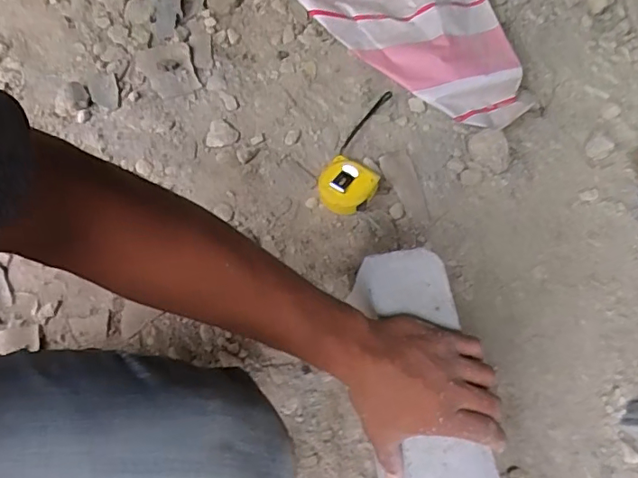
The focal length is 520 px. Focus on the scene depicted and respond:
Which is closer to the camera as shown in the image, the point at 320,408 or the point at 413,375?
the point at 413,375

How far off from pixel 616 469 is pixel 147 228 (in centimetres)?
62.1

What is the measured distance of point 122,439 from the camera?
264mm

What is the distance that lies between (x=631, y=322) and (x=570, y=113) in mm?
337

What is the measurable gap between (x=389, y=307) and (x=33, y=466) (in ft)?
0.982

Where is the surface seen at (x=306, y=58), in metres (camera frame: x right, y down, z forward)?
(-0.020, -0.289, 0.830)

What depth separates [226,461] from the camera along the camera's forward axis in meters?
0.260

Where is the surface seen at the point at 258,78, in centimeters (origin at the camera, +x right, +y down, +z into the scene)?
(-9.6, -25.5, 83.1)

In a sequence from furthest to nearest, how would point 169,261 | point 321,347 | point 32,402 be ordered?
point 321,347 → point 169,261 → point 32,402

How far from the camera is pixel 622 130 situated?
78.9cm

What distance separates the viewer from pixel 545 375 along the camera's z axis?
2.152 ft

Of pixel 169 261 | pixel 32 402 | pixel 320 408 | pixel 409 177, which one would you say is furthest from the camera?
pixel 409 177

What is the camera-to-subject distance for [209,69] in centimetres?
83.6

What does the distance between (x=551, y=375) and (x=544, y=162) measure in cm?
31.6

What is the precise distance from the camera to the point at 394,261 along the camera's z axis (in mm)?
488

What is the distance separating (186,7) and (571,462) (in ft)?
2.927

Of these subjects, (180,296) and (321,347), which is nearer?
(180,296)

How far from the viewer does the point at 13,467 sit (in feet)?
0.886

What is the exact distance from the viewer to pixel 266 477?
27.3cm

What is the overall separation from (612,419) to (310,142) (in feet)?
1.815

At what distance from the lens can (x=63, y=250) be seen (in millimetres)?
324

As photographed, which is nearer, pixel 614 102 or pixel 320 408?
pixel 320 408

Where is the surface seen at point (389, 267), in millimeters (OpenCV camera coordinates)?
(67, 27, 486)
